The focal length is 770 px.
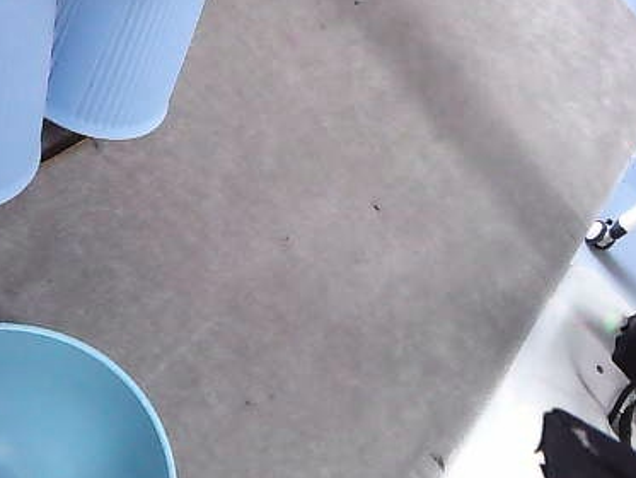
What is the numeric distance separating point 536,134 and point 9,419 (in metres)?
0.48

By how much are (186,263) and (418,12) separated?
34.5cm

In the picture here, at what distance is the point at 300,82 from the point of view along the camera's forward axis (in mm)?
524

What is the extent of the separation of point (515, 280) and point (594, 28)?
378mm

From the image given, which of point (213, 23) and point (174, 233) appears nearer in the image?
point (174, 233)

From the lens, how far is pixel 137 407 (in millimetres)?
294

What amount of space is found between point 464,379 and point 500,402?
27mm

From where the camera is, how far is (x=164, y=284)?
39.0 centimetres

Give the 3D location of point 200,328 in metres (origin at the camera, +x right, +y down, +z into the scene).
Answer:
(-0.060, 0.046, 0.389)

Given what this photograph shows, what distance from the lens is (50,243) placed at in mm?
367

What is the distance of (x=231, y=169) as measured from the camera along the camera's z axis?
452 mm

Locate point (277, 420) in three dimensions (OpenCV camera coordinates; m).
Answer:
(-0.021, 0.091, 0.387)

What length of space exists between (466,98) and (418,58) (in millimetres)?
49

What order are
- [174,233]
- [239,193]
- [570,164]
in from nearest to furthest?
[174,233], [239,193], [570,164]

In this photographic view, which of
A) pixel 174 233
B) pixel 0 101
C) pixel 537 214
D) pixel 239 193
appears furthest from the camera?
pixel 537 214

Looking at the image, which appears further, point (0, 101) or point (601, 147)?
point (601, 147)

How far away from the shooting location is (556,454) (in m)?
0.12

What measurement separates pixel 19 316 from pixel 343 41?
32.8 centimetres

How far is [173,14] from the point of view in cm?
32.2

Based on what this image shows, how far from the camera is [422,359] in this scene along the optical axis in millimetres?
458

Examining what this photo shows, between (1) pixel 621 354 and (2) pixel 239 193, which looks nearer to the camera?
(2) pixel 239 193

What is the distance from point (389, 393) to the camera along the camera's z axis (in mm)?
434

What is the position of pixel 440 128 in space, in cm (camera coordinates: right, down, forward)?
(9.0, -8.1, 58.0)
